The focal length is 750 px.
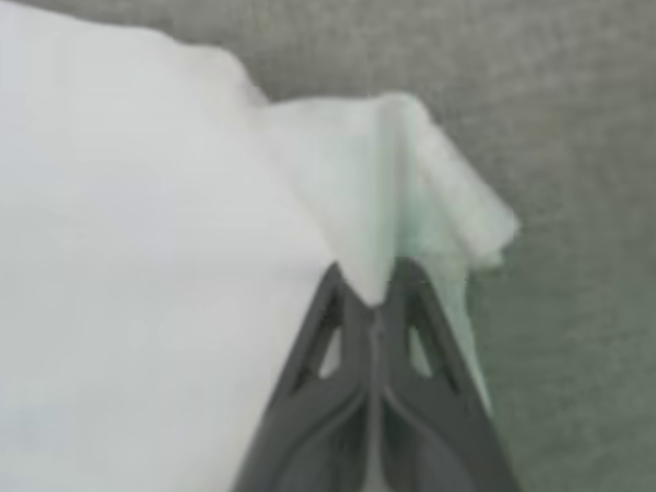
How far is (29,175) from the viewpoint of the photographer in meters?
0.13

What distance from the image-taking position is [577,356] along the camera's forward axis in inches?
4.62

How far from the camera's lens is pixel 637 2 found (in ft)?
0.39

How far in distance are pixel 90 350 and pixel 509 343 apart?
2.67 inches

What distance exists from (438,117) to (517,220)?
0.071 feet

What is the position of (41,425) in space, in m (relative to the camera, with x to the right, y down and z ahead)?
(-0.046, 0.029, 0.122)

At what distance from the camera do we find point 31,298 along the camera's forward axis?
4.97 inches

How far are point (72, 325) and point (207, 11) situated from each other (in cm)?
5.9

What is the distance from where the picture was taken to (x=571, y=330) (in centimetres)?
11.8

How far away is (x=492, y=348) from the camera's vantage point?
0.393ft

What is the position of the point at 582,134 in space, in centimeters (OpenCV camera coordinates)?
(4.2, -1.8, 11.9)

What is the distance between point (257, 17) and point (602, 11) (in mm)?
59

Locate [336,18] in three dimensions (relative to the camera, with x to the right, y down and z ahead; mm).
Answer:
(1, -39, 128)

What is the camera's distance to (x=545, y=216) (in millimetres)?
119

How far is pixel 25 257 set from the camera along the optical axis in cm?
12.7

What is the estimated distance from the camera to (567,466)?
117 mm
